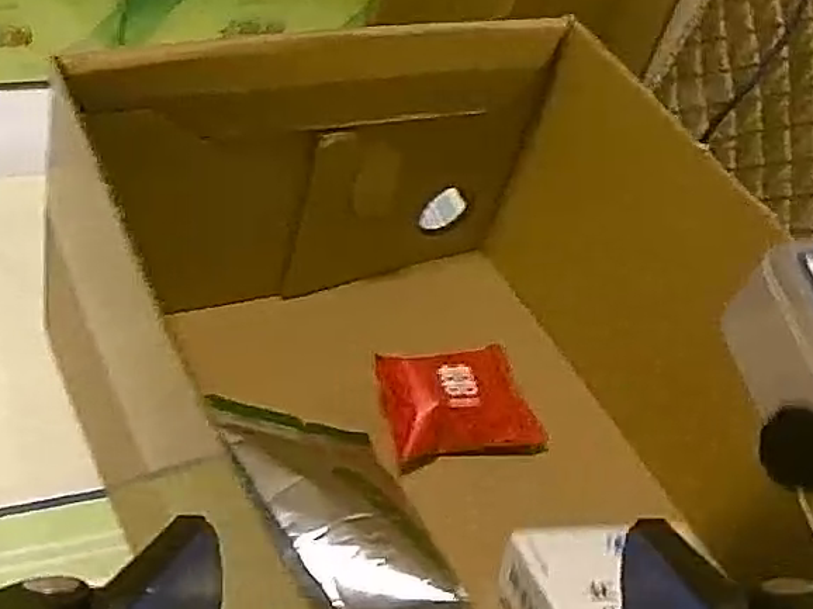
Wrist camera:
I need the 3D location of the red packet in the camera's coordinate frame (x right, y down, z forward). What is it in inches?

(0.5, 1.8, 15.7)

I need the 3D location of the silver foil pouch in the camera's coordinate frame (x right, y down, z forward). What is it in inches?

(-0.8, 3.2, 12.1)

